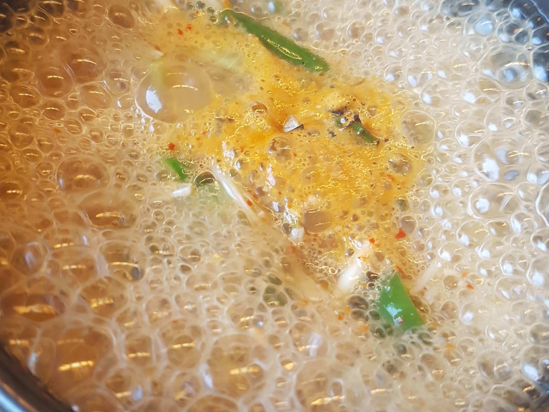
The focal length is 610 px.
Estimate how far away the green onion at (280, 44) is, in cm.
15.8
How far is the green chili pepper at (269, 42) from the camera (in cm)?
15.8
